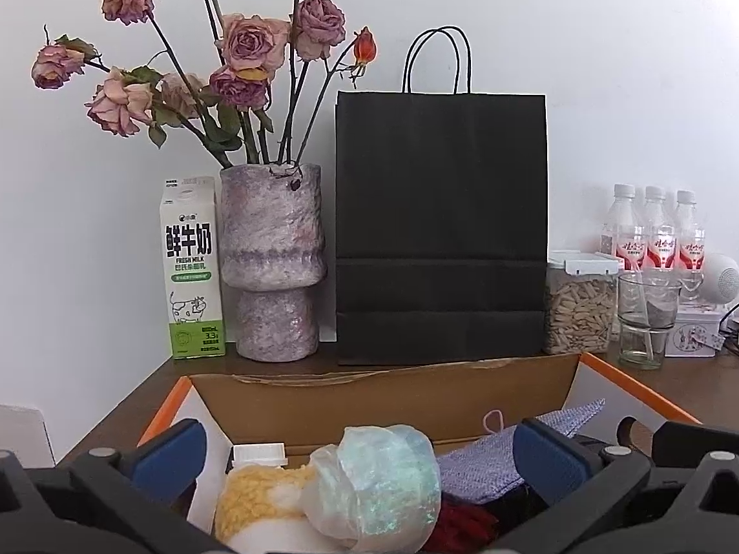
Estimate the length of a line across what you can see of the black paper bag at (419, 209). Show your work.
Physical span ≈ 24.7 cm
Edge pixels: (336, 209), (546, 209)
Span in pixels = 546 - 336 = 210 px
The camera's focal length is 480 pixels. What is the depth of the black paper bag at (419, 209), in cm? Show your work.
Distance = focal length · physical span / span in pixels = 480 · 24.7 / 210 = 56.5 cm
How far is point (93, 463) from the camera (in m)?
0.08
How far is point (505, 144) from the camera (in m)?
0.53
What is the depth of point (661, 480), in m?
0.08
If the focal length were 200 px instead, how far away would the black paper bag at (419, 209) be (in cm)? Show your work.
Distance = focal length · physical span / span in pixels = 200 · 24.7 / 210 = 23.5 cm
